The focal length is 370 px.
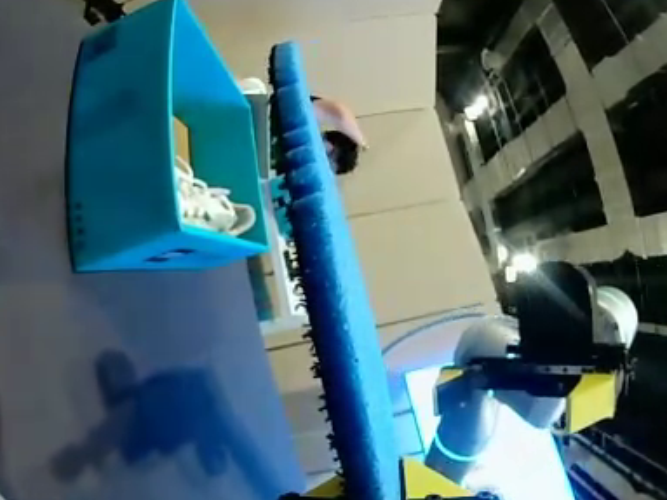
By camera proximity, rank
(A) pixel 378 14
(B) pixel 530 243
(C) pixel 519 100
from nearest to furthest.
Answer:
(A) pixel 378 14 → (C) pixel 519 100 → (B) pixel 530 243

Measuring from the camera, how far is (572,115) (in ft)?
12.908

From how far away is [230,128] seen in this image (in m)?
0.684

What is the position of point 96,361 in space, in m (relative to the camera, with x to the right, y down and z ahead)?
(-0.253, 0.100, 0.316)

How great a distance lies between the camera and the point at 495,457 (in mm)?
1404

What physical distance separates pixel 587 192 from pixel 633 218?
84.9 cm

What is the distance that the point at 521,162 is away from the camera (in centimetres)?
520.8

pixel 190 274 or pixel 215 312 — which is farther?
pixel 215 312

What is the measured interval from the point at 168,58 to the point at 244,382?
2.101 feet

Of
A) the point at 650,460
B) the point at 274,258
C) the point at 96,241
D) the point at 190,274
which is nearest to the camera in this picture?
the point at 96,241

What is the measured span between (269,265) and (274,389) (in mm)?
1323

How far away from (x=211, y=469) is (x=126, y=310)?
276 millimetres

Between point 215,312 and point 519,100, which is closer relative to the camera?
point 215,312

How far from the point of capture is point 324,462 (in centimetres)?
194.8

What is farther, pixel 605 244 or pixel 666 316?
pixel 605 244

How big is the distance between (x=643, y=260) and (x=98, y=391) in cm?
501.1

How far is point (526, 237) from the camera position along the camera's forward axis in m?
5.540

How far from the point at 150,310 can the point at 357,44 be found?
2.307 metres

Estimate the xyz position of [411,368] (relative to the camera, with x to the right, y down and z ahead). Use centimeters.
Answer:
(45.4, 69.1, 204.2)

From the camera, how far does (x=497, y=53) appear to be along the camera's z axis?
5089 millimetres

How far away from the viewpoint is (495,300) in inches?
85.37

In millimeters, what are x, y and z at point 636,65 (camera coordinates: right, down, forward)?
(3151, -2318, 2691)

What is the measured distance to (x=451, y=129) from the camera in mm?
6506
